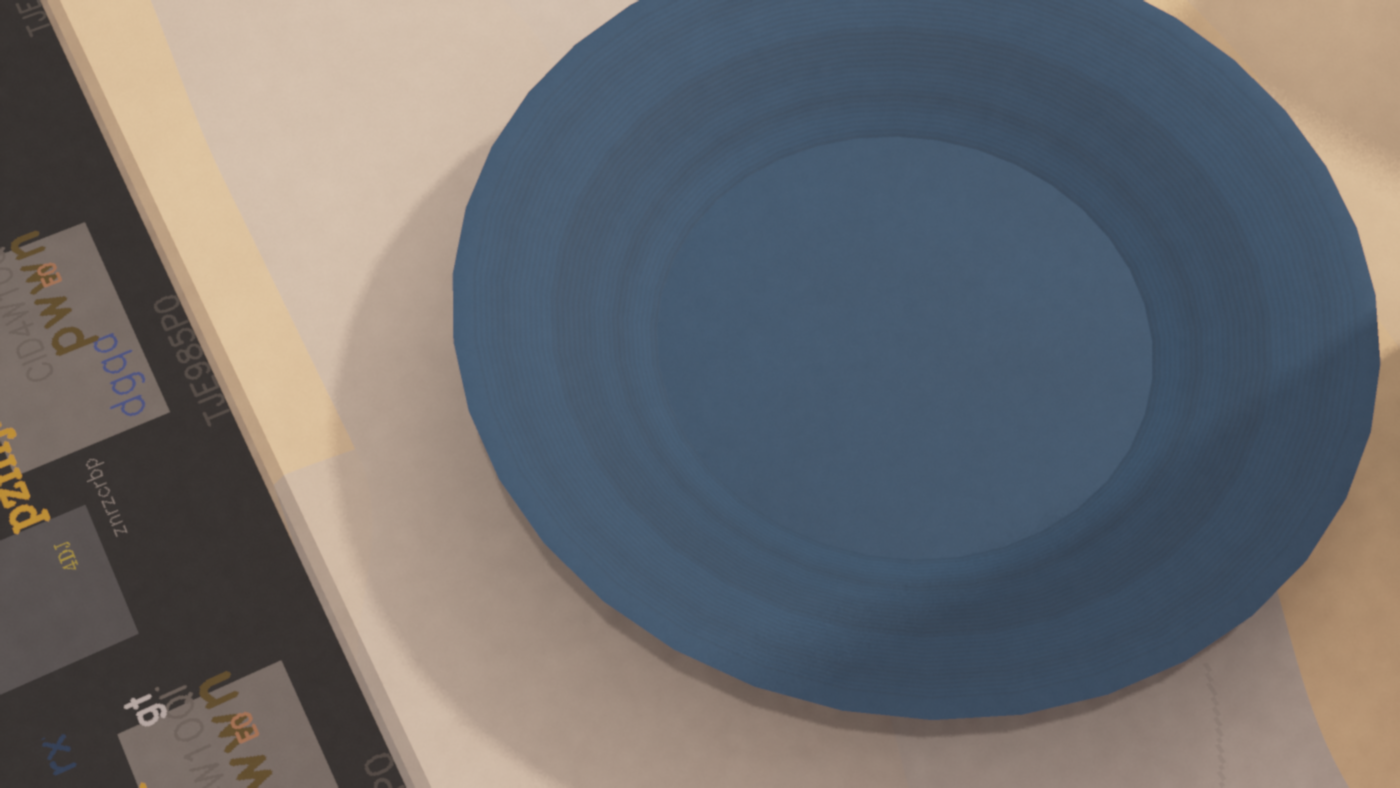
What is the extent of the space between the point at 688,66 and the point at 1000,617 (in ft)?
0.36

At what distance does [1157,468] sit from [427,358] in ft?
0.38

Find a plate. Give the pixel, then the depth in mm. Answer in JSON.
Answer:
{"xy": [917, 341], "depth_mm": 328}

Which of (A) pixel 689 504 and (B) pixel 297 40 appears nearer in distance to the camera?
(A) pixel 689 504

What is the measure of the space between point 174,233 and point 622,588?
4.22 inches

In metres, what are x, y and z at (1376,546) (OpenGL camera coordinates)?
(0.104, -0.023, -0.316)

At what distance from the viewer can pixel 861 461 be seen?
31.7 centimetres

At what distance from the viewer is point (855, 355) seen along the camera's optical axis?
32.7cm

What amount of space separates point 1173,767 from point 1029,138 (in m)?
0.11

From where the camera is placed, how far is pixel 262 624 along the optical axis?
108.0 centimetres

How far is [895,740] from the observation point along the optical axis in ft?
0.98

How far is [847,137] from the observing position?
13.71 inches

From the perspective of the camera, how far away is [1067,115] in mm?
345

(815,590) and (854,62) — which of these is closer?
(815,590)

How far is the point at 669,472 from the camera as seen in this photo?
0.31 meters

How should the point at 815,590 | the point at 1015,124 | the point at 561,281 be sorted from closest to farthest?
the point at 815,590
the point at 561,281
the point at 1015,124

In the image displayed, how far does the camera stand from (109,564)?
1096 mm

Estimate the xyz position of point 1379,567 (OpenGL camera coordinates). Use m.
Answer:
(0.104, -0.027, -0.314)
